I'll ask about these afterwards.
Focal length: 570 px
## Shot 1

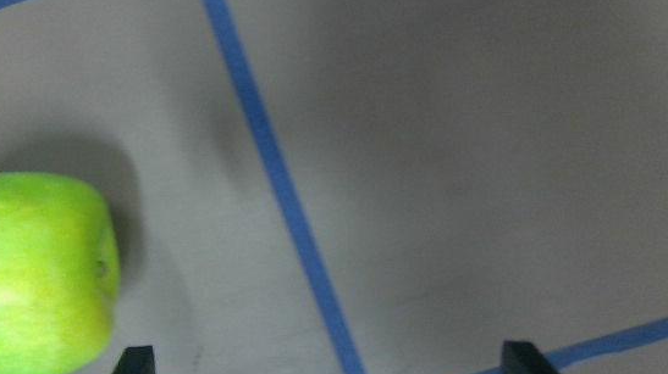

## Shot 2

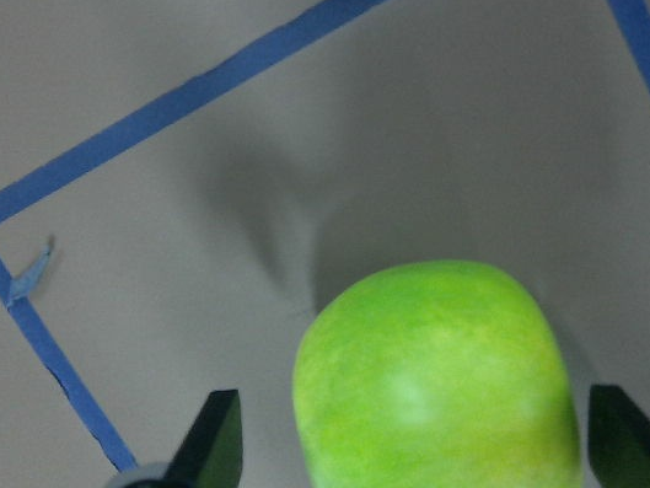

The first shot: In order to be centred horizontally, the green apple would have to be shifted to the right.
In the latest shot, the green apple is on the right.
